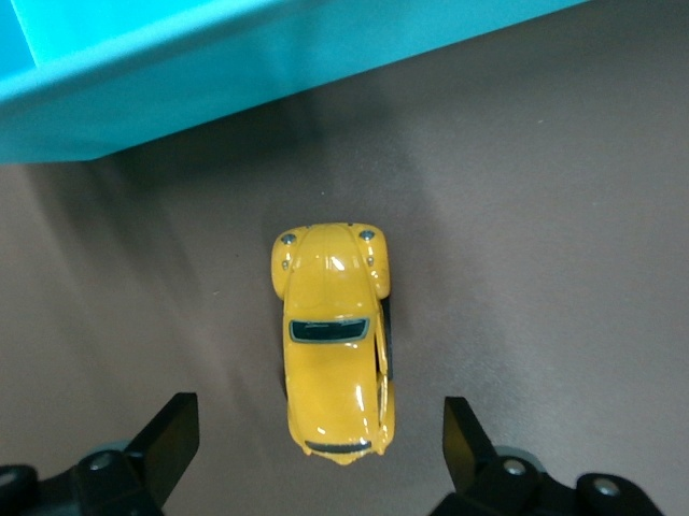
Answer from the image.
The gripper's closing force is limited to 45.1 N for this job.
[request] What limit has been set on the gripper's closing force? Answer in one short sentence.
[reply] The closing force is limited to 45.1 N.
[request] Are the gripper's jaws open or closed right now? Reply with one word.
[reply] Open
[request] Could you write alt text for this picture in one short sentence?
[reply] A yellow toy car sits on a grey surface between two black gripper fingers, near a bright blue object.
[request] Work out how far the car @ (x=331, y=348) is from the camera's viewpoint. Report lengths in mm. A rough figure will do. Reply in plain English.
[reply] The camera is separated from the car @ (x=331, y=348) by 156 mm.
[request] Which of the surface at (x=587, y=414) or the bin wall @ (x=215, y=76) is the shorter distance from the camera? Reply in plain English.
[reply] Depth-wise, of the surface at (x=587, y=414) and the bin wall @ (x=215, y=76), the nearer is the bin wall @ (x=215, y=76).
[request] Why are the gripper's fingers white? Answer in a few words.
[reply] They're black, not white.
